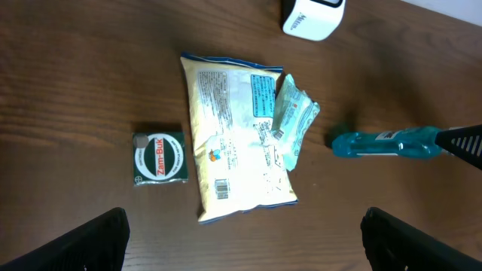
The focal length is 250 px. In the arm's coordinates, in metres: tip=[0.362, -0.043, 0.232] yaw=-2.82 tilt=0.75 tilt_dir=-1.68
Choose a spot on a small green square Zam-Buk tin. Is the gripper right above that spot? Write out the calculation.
Small green square Zam-Buk tin: pixel (160, 147)
Where the gripper would land: (174, 197)
Error right in the picture ≈ -0.024 m
Error up in the picture ≈ 0.061 m
Picture right, in the arm's axes = (cos(yaw), sin(yaw)) = (cos(-2.82), sin(-2.82)) = (-0.949, -0.316)
Picture up, in the arm's axes = (-sin(yaw), cos(yaw)) = (0.316, -0.949)
Move = error right × picture right + error up × picture up = -0.024 × (-0.949, -0.316) + 0.061 × (0.316, -0.949) = (0.042, -0.050) m
New position = tip + move = (0.362, -0.043) + (0.042, -0.050) = (0.404, -0.093) m
Length of the move = √(0.042² + (-0.050)²) = 0.065 m
Lined up (within 0.02 m)? 0.065 ≥ 0.02, so no
